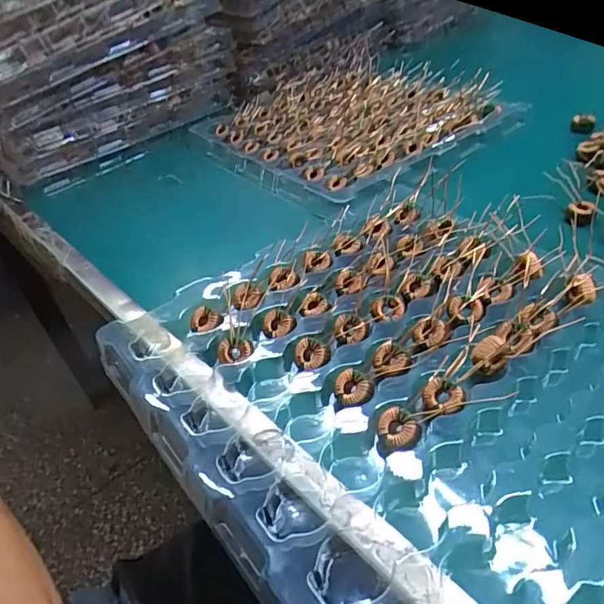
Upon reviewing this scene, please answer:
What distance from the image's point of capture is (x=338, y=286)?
0.359 m

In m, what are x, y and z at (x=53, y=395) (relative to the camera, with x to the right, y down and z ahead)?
(-0.632, 0.238, 1.293)

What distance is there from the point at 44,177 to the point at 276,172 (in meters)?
0.261

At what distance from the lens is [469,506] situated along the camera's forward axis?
0.246m

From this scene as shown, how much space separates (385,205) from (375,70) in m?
0.349

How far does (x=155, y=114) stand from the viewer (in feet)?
2.071

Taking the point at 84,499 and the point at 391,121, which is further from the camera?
the point at 84,499

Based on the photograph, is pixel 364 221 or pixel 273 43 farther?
pixel 273 43

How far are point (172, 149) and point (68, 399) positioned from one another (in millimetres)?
871

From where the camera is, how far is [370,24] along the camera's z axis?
82.5cm

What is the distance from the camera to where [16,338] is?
1428mm

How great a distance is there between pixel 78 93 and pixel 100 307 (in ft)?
0.923

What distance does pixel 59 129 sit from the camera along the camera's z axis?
562mm

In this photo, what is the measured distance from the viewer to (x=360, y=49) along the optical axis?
0.759 meters

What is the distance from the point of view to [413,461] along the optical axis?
25.0 cm

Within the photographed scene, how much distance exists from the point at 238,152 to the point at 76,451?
91.6 cm

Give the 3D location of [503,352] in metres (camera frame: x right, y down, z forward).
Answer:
(0.116, 0.029, 0.293)

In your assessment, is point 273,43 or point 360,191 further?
point 273,43

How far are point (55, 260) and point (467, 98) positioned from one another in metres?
0.479

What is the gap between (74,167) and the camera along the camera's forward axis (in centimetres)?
58.6

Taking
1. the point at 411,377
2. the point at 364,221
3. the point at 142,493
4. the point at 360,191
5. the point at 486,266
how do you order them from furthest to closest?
the point at 142,493, the point at 360,191, the point at 364,221, the point at 486,266, the point at 411,377

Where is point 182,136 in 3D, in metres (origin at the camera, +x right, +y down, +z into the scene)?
(-0.154, -0.212, 0.651)

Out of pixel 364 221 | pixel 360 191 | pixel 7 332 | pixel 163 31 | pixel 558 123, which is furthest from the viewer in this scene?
pixel 7 332
